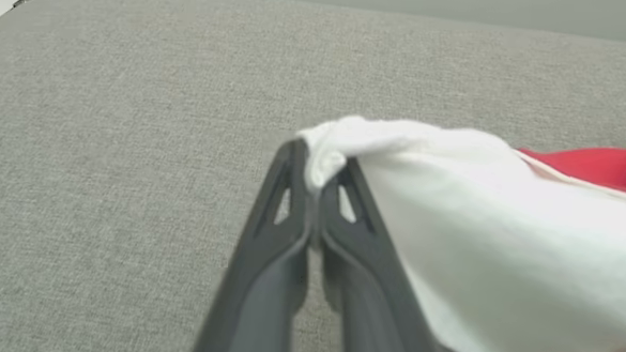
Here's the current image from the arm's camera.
Determine whether the point at <427, 90> or the point at <425, 178> is closer to the camera. Answer in a sentence.
Answer: Between the point at <425, 178> and the point at <427, 90>, the nearer to the camera turns out to be the point at <425, 178>.
Please verify whether the lens is less than 20 centimetres from the point at <474, 64>.
Answer: no
Which object has the greater depth, the point at <484, 94> or the point at <396, 299>? Answer in a sentence.
Answer: Comparing the point at <484, 94> with the point at <396, 299>, the object at greater depth is the point at <484, 94>.
Depth to the point at <141, 249>, please. Answer in a sentence.
Answer: From the viewpoint of this photo, the point at <141, 249> is 25 centimetres away.
